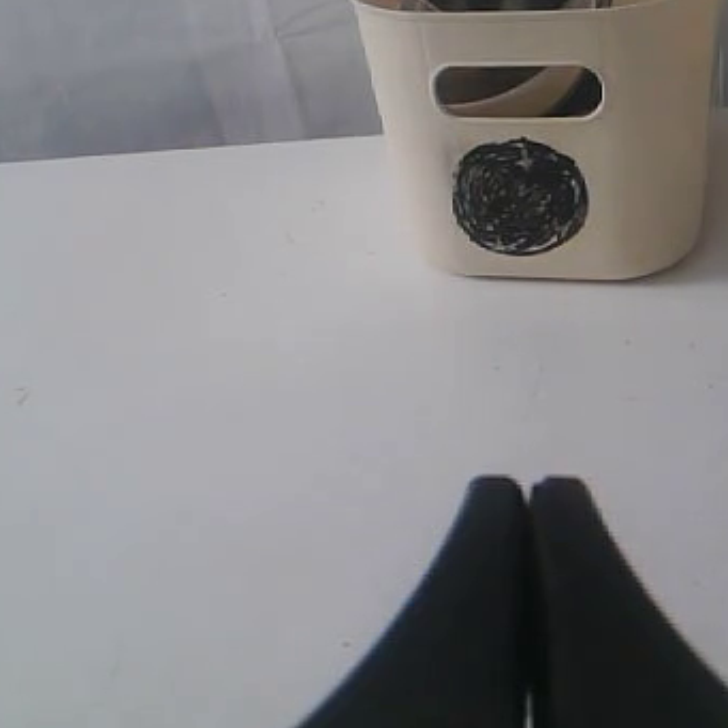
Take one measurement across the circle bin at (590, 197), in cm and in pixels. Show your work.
Physical size ~ 15.5 cm
Opposite edges: (374, 85), (709, 85)
Size in the image = 709 - 374 = 335 px
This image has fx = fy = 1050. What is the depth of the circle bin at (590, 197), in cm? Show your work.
Depth = focal length * physical size / size in the image = 1050 * 15.5 / 335 = 48.6 cm
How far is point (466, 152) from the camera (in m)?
0.49
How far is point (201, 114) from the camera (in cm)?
79.9
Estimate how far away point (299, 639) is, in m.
0.34
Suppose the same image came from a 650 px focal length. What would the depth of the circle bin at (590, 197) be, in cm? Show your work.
Depth = focal length * physical size / size in the image = 650 * 15.5 / 335 = 30.1 cm
